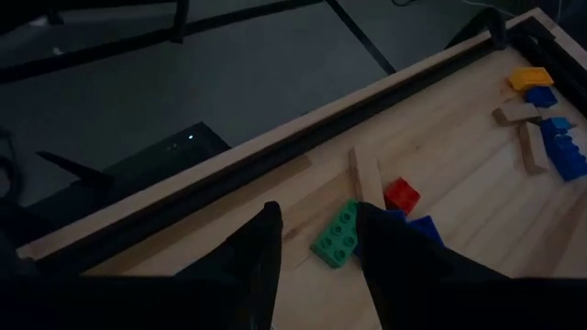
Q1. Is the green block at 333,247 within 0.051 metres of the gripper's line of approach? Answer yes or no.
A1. No.

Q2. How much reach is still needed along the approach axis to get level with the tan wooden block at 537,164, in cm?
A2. 28.5 centimetres.

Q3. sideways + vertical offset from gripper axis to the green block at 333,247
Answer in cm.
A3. Right 2.4 centimetres and down 10.7 centimetres.

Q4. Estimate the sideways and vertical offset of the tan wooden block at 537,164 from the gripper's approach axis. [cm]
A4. Right 32.0 centimetres and down 7.8 centimetres.

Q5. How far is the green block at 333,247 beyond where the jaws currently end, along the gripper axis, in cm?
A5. 13.6 centimetres.

